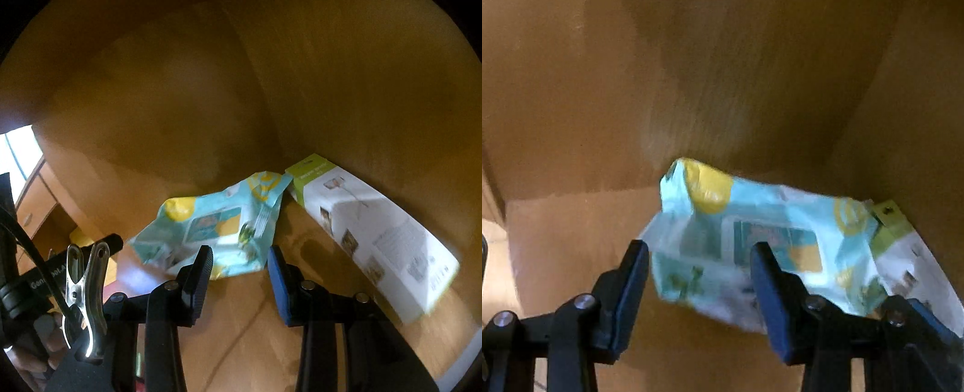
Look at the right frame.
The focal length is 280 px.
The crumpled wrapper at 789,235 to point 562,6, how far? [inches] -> 9.4 inches
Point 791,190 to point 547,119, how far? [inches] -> 8.7 inches
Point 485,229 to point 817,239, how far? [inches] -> 31.4 inches
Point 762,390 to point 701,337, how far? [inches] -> 2.3 inches
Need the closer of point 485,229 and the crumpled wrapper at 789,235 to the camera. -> the crumpled wrapper at 789,235
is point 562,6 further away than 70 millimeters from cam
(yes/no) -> yes
